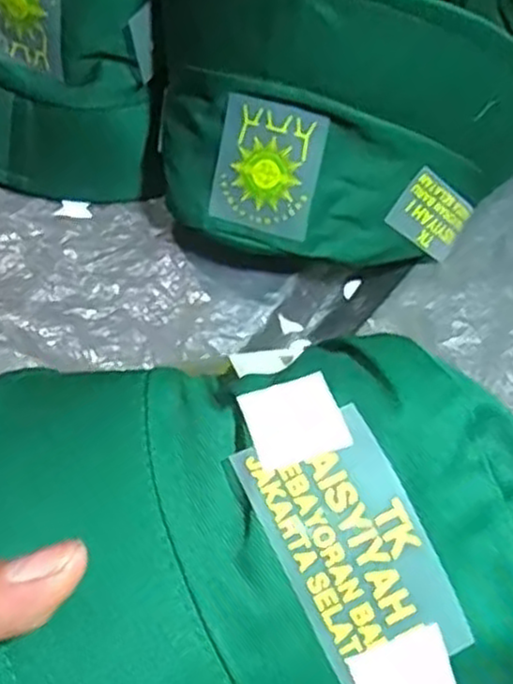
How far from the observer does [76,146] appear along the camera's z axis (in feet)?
1.50

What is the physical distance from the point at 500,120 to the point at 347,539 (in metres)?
0.29

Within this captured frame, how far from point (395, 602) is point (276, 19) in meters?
0.29

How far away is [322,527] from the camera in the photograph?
0.613 feet

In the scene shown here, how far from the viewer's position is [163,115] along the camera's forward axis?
1.408 ft

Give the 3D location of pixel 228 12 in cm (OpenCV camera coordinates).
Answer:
(-1.4, -16.5, 38.4)

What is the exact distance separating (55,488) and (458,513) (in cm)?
10.7

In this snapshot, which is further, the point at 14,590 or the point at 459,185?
the point at 459,185

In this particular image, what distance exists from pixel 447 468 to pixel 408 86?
0.25 metres

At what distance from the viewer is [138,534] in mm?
186

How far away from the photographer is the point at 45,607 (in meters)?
0.16

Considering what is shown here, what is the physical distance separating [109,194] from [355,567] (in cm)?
34.4

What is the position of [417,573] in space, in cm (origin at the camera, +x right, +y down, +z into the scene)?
(4.0, 5.8, 18.6)

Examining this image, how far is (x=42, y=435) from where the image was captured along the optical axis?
209 millimetres

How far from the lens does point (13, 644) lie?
6.74 inches

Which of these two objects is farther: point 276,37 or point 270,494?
point 276,37

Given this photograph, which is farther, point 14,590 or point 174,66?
point 174,66

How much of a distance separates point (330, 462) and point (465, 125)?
0.27m

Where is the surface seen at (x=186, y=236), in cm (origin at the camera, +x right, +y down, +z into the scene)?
(-4.3, -6.4, 46.1)

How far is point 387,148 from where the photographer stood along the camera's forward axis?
0.41 metres

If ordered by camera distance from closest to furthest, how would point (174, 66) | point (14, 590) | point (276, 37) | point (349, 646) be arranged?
point (14, 590)
point (349, 646)
point (276, 37)
point (174, 66)

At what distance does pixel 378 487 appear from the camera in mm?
190

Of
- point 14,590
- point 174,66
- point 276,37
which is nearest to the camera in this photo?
point 14,590
